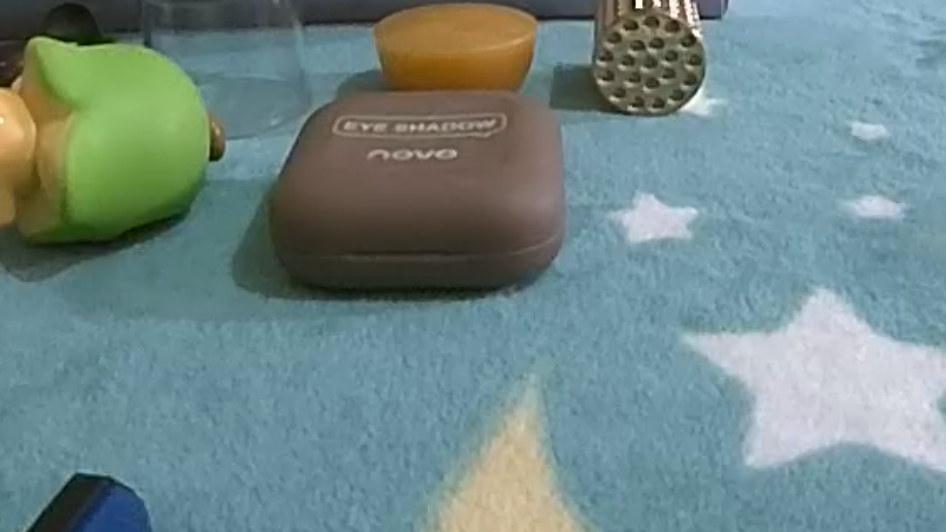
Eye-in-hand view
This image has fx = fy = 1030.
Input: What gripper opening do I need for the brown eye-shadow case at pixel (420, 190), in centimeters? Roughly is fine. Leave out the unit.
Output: 5
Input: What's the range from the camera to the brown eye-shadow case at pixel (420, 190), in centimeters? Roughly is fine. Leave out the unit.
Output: 16
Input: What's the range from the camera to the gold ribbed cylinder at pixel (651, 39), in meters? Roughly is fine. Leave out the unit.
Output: 0.22
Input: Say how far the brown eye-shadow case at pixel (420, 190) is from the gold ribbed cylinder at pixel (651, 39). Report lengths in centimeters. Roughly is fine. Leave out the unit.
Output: 8
